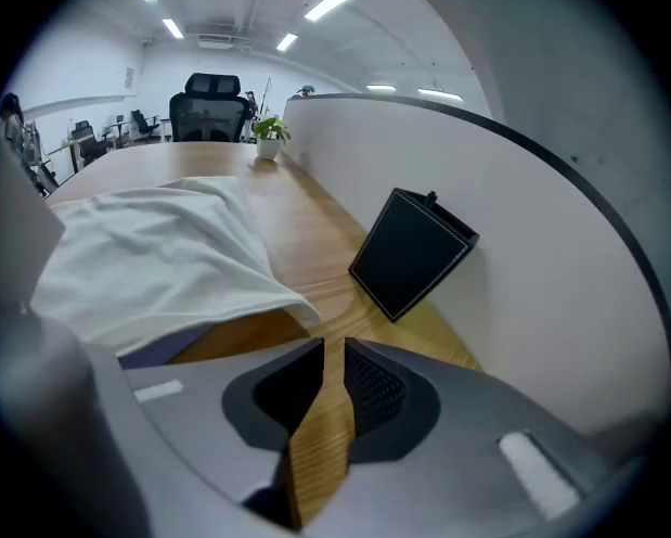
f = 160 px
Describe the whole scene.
A gripper is held over a wooden table in a bright, white-walled office. A pale cloth is spread on the table, with a black object with light stitching standing by a white partition and a leafy plant in a white pot farther back. Office chairs and desks can be seen in the background under ceiling lights.

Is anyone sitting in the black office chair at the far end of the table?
No, it's empty.

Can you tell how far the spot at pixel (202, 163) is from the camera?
about 31.8cm

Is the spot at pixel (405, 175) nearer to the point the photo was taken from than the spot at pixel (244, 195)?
yes

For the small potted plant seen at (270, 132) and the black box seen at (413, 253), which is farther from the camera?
the small potted plant

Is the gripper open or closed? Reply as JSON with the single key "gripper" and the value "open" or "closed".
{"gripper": "open"}

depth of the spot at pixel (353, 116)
about 27.6cm

